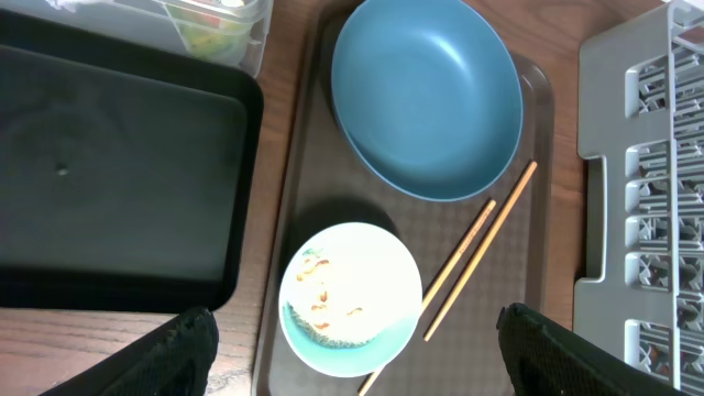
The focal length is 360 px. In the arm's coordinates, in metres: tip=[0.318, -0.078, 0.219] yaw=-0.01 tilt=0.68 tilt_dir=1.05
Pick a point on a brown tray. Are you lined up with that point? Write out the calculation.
Brown tray: pixel (336, 193)
Spot straight below the gripper: (255, 267)
Gap right in the image ≈ 0.069 m
Gap up in the image ≈ 0.067 m
Image right, in the arm's axes = (cos(yaw), sin(yaw)) = (cos(-0.01), sin(-0.01)) = (1.000, -0.010)
Image up, in the arm's axes = (-sin(yaw), cos(yaw)) = (0.010, 1.000)
Move = gap right × image right + gap up × image up = 0.069 × (1.000, -0.010) + 0.067 × (0.010, 1.000) = (0.070, 0.066) m
Goal = tip + move = (0.318, -0.078) + (0.070, 0.066) = (0.388, -0.012) m
Distance to move = √(0.070² + 0.066²) = 0.096 m
Lined up (within 0.02 m)? 0.096 ≥ 0.02, so no
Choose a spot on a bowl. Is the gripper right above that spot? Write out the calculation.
Bowl: pixel (345, 242)
Spot straight below the gripper: (255, 267)
Gap right in the image ≈ 0.073 m
Gap up in the image ≈ 0.022 m
Image right, in the arm's axes = (cos(yaw), sin(yaw)) = (cos(-0.01), sin(-0.01)) = (1.000, -0.010)
Image up, in the arm's axes = (-sin(yaw), cos(yaw)) = (0.010, 1.000)
Move = gap right × image right + gap up × image up = 0.073 × (1.000, -0.010) + 0.022 × (0.010, 1.000) = (0.073, 0.021) m
Goal = tip + move = (0.318, -0.078) + (0.073, 0.021) = (0.391, -0.057) m
Distance to move = √(0.073² + 0.021²) = 0.076 m
Lined up (within 0.02 m)? 0.076 ≥ 0.02, so no
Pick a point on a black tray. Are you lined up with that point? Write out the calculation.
Black tray: pixel (130, 119)
Spot straight below the gripper: (255, 267)
Gap right in the image ≈ -0.102 m
Gap up in the image ≈ 0.116 m
Image right, in the arm's axes = (cos(yaw), sin(yaw)) = (cos(-0.01), sin(-0.01)) = (1.000, -0.010)
Image up, in the arm's axes = (-sin(yaw), cos(yaw)) = (0.010, 1.000)
Move = gap right × image right + gap up × image up = -0.102 × (1.000, -0.010) + 0.116 × (0.010, 1.000) = (-0.101, 0.117) m
Goal = tip + move = (0.318, -0.078) + (-0.101, 0.117) = (0.217, 0.039) m
Distance to move = √((-0.101)² + 0.117²) = 0.155 m
Lined up (within 0.02 m)? 0.155 ≥ 0.02, so no
